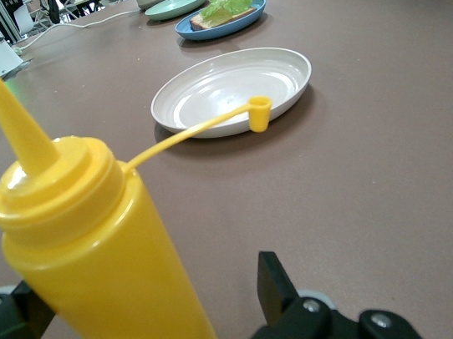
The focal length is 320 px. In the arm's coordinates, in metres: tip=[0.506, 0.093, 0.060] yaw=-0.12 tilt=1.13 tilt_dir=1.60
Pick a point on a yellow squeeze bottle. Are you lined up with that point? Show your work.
Yellow squeeze bottle: at (88, 242)
Where the gripper would land, going straight down: (203, 320)
Error right in the image ≈ 0.007 m (measured in the arm's xy plane; from this camera angle, the point appears left of the landing spot)
Error up in the image ≈ -0.049 m (measured in the arm's xy plane; from this camera angle, the point appears above the landing spot)
Image right, in the arm's axes = (cos(yaw), sin(yaw)) = (cos(-0.12), sin(-0.12)) = (0.993, -0.120)
Image up, in the arm's axes = (-sin(yaw), cos(yaw)) = (0.120, 0.993)
Move = error right * image right + error up * image up = 0.007 * (0.993, -0.120) + (-0.049) * (0.120, 0.993) = (0.001, -0.049) m
Goal = tip + move = (0.506, 0.093) + (0.001, -0.049) = (0.507, 0.044) m
Distance to move = sqrt(0.001^2 + (-0.049)^2) = 0.049 m
Lined up (within 0.02 m)? 0.049 >= 0.02, so no
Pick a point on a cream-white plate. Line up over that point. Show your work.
Cream-white plate: at (216, 86)
Where the gripper would land, going straight down: (203, 320)
Error right in the image ≈ 0.039 m
Error up in the image ≈ 0.312 m
Image right, in the arm's axes = (cos(yaw), sin(yaw)) = (cos(-0.12), sin(-0.12)) = (0.993, -0.120)
Image up, in the arm's axes = (-sin(yaw), cos(yaw)) = (0.120, 0.993)
Move = error right * image right + error up * image up = 0.039 * (0.993, -0.120) + 0.312 * (0.120, 0.993) = (0.076, 0.305) m
Goal = tip + move = (0.506, 0.093) + (0.076, 0.305) = (0.582, 0.398) m
Distance to move = sqrt(0.076^2 + 0.305^2) = 0.314 m
Lined up already (within 0.02 m)? 0.314 >= 0.02, so no
